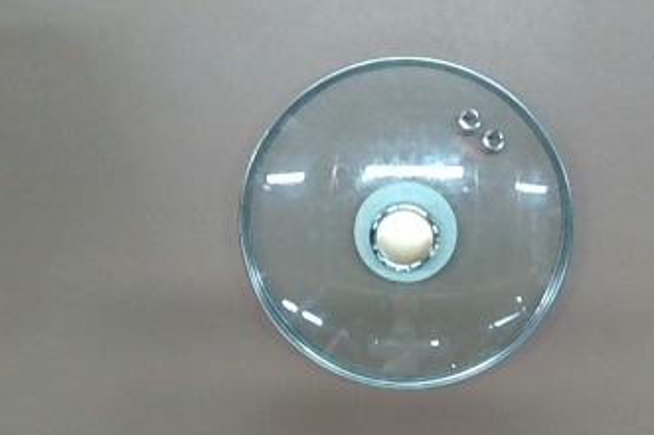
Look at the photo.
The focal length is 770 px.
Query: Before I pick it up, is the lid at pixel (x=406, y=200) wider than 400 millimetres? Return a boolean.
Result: False
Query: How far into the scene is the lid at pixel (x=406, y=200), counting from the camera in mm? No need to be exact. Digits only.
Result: 521
